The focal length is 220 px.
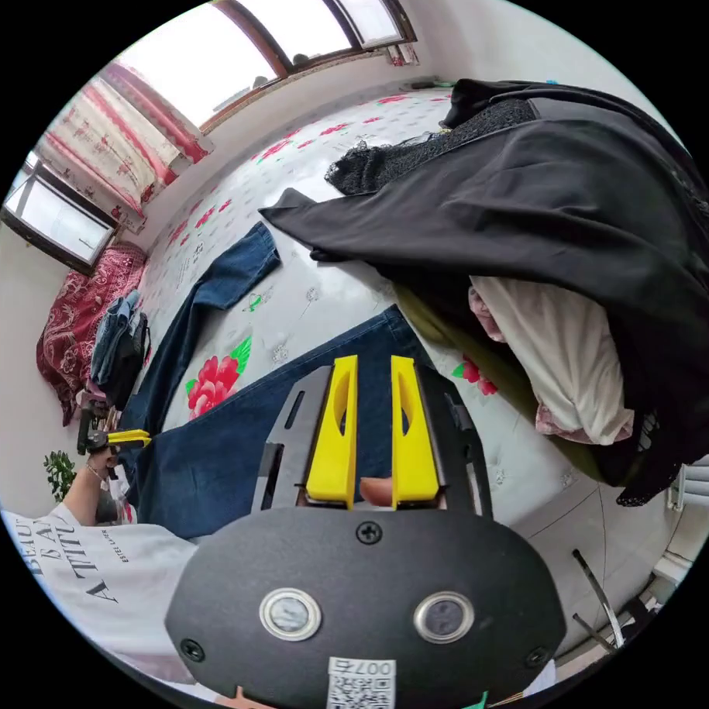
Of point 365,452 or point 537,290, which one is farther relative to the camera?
point 365,452

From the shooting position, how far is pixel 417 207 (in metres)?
0.25

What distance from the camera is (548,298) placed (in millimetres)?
138

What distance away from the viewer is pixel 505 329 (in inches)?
6.43

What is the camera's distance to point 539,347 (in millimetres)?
144

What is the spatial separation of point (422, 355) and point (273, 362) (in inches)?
9.13

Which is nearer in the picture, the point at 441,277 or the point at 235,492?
the point at 441,277

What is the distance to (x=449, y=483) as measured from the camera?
0.06m

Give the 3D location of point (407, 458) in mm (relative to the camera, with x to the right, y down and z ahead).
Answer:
(18, 35, 67)

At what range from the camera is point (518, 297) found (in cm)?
15.1

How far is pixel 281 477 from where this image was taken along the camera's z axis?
6.3 cm

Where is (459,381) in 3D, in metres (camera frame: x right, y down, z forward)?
(0.127, 0.032, 0.243)

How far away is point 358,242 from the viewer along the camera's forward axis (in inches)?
11.65

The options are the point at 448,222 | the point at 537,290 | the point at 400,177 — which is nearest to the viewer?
the point at 537,290

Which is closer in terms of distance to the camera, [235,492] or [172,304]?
[235,492]

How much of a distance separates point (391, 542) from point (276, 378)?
0.32 meters

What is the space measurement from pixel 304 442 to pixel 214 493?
408 millimetres

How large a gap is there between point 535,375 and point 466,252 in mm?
122

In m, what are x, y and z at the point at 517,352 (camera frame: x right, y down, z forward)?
(0.141, -0.003, 0.159)

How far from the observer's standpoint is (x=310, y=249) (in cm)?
40.5

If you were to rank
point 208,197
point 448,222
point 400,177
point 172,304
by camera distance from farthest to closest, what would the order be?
point 208,197, point 172,304, point 400,177, point 448,222

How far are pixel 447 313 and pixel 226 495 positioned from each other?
0.45 meters

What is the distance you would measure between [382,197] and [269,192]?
0.54 meters
